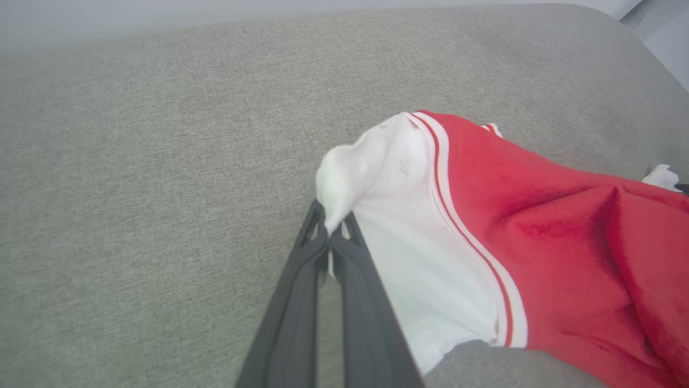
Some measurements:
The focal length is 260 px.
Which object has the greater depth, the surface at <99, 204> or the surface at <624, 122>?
the surface at <624, 122>
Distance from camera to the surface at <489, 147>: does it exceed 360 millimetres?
nope
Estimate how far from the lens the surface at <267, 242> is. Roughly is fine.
Roughly 166 millimetres from the viewpoint.
